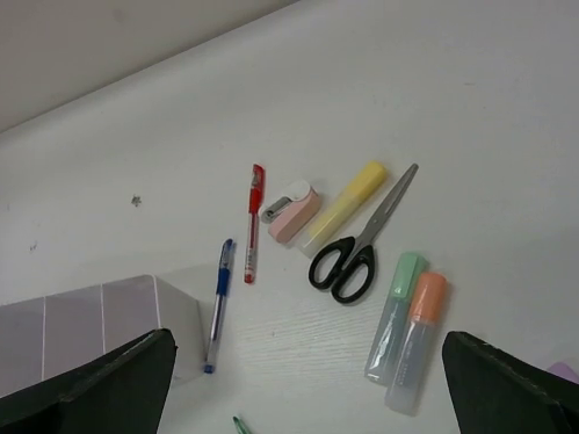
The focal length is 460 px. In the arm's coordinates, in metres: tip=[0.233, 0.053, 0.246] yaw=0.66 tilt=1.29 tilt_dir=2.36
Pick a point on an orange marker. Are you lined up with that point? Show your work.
Orange marker: at (417, 342)
Spot straight below the gripper: (439, 417)
Offset right in the picture ≈ -0.010 m
Offset up in the picture ≈ 0.059 m
Picture right, in the arm's axes = (cos(yaw), sin(yaw)) = (cos(0.66), sin(0.66)) = (0.790, 0.613)
Picture up, in the arm's axes = (-sin(yaw), cos(yaw)) = (-0.613, 0.790)
Move = offset right * picture right + offset up * picture up = -0.010 * (0.790, 0.613) + 0.059 * (-0.613, 0.790) = (-0.044, 0.040) m
Goal = tip + move = (0.233, 0.053) + (-0.044, 0.040) = (0.189, 0.093) m
Distance to move = sqrt((-0.044)^2 + 0.040^2) = 0.059 m
Lined up (within 0.02 m)? 0.059 >= 0.02, so no
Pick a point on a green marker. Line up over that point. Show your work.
Green marker: at (395, 316)
Spot straight below the gripper: (439, 417)
Offset right in the picture ≈ -0.026 m
Offset up in the picture ≈ 0.084 m
Picture right, in the arm's axes = (cos(yaw), sin(yaw)) = (cos(0.66), sin(0.66)) = (0.790, 0.613)
Picture up, in the arm's axes = (-sin(yaw), cos(yaw)) = (-0.613, 0.790)
Move = offset right * picture right + offset up * picture up = -0.026 * (0.790, 0.613) + 0.084 * (-0.613, 0.790) = (-0.072, 0.050) m
Goal = tip + move = (0.233, 0.053) + (-0.072, 0.050) = (0.161, 0.103) m
Distance to move = sqrt((-0.072)^2 + 0.050^2) = 0.088 m
Lined up to begin with (within 0.02 m)? 0.088 >= 0.02, so no
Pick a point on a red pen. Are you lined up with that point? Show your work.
Red pen: at (252, 221)
Spot straight below the gripper: (439, 417)
Offset right in the picture ≈ -0.179 m
Offset up in the picture ≈ 0.219 m
Picture right, in the arm's axes = (cos(yaw), sin(yaw)) = (cos(0.66), sin(0.66)) = (0.790, 0.613)
Picture up, in the arm's axes = (-sin(yaw), cos(yaw)) = (-0.613, 0.790)
Move = offset right * picture right + offset up * picture up = -0.179 * (0.790, 0.613) + 0.219 * (-0.613, 0.790) = (-0.276, 0.063) m
Goal = tip + move = (0.233, 0.053) + (-0.276, 0.063) = (-0.043, 0.116) m
Distance to move = sqrt((-0.276)^2 + 0.063^2) = 0.283 m
Lined up (within 0.02 m)? 0.283 >= 0.02, so no
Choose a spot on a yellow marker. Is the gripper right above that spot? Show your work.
Yellow marker: at (345, 207)
Spot straight below the gripper: (439, 417)
Offset right in the picture ≈ -0.066 m
Offset up in the picture ≈ 0.202 m
Picture right, in the arm's axes = (cos(yaw), sin(yaw)) = (cos(0.66), sin(0.66)) = (0.790, 0.613)
Picture up, in the arm's axes = (-sin(yaw), cos(yaw)) = (-0.613, 0.790)
Move = offset right * picture right + offset up * picture up = -0.066 * (0.790, 0.613) + 0.202 * (-0.613, 0.790) = (-0.176, 0.119) m
Goal = tip + move = (0.233, 0.053) + (-0.176, 0.119) = (0.057, 0.172) m
Distance to move = sqrt((-0.176)^2 + 0.119^2) = 0.212 m
Lined up (within 0.02 m)? 0.212 >= 0.02, so no
